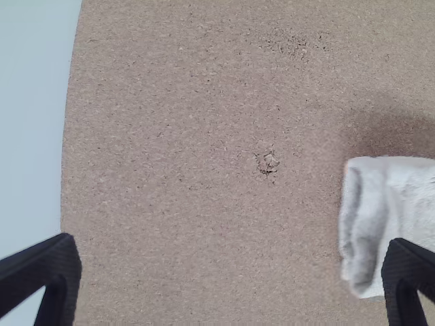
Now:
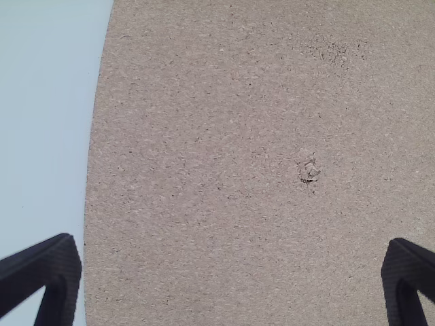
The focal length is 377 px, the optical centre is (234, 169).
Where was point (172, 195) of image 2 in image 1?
[137, 187]
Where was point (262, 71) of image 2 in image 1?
[220, 67]
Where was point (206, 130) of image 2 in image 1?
[167, 126]
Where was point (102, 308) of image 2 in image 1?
[81, 292]
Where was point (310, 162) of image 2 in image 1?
[270, 154]
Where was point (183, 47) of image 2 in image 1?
[145, 47]
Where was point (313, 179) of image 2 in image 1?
[273, 170]
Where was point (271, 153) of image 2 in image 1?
[230, 146]
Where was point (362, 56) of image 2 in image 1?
[324, 48]
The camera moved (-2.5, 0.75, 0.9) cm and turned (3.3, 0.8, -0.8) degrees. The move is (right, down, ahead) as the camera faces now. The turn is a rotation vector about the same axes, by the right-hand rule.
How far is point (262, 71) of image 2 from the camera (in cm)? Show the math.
In image 1: (220, 67)
Lens distortion: small
Corrected for the turn = (220, 67) rotated by (-3.3, -0.8, 0.8) degrees = (216, 90)
Shift in x = 216 - 262 = -46 px
Pixels from centre = 216 - 234 = -18 px
Depth = (focal length × move right - pixels from centre × move ahead) / shift = (377 × (-2.5) - (-18) × 0.9) / (-46) = (-942.5 - (-16.2)) / (-46) = -926.3 / (-46) = 20.1 cm
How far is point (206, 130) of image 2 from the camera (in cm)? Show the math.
In image 1: (167, 126)
Lens distortion: small
Corrected for the turn = (167, 126) rotated by (-3.3, -0.8, 0.8) degrees = (162, 147)
Shift in x = 162 - 206 = -44 px
Pixels from centre = 162 - 234 = -72 px
Depth = (focal length × move right - pixels from centre × move ahead) / shift = (377 × (-2.5) - (-72) × 0.9) / (-44) = (-942.5 - (-64.8)) / (-44) = -877.7 / (-44) = 19.9 cm
